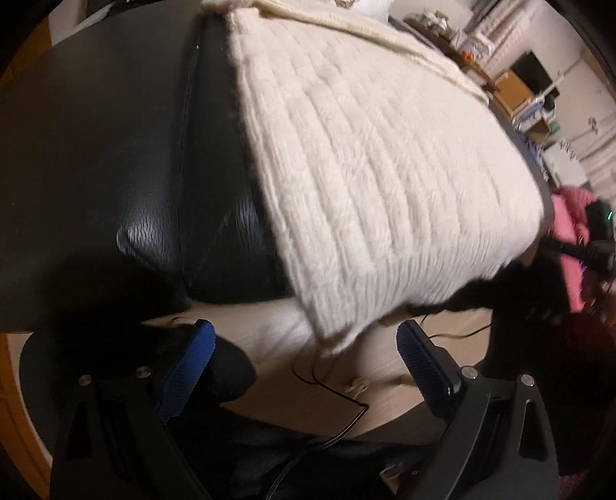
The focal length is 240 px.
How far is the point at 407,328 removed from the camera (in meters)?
0.105

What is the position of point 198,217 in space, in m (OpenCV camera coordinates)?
(-0.054, -0.020, 0.112)

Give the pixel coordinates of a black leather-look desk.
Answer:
(116, 135)

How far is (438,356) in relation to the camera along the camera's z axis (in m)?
0.077

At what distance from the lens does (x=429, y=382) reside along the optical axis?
7.5 cm

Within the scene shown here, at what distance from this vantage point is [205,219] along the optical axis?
11.2cm

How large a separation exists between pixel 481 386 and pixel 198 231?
0.139 meters

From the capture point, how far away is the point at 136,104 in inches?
4.53

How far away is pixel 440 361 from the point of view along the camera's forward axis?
0.242ft

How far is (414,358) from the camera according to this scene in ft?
0.307

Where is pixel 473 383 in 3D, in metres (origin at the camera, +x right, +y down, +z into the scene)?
(0.057, 0.043, 0.056)

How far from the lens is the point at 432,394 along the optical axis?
0.069 meters
